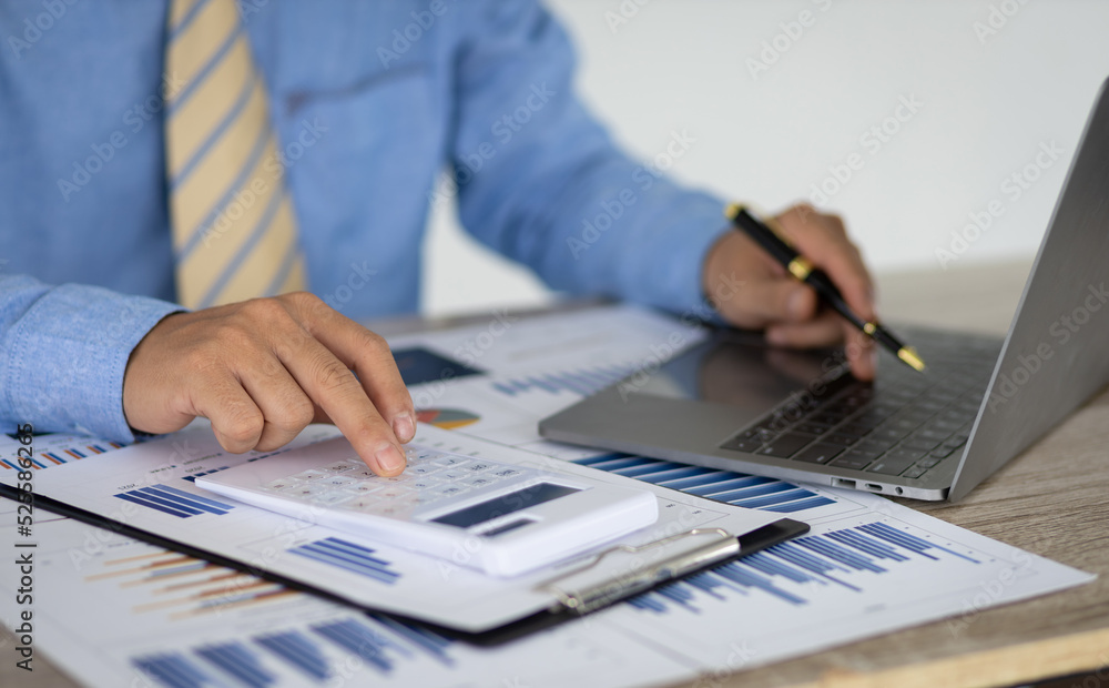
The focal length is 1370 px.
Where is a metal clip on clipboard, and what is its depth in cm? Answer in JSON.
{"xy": [640, 568], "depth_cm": 50.3}
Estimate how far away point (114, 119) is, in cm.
98.6
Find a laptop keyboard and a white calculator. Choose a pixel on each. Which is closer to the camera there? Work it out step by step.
Laptop keyboard: at (883, 416), depth ≈ 69.2 cm
White calculator: at (445, 504), depth ≈ 53.8 cm
Compare the depths: 53.8 < 69.2
Answer: white calculator
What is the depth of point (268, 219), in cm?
100.0
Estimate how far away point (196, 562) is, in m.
0.524
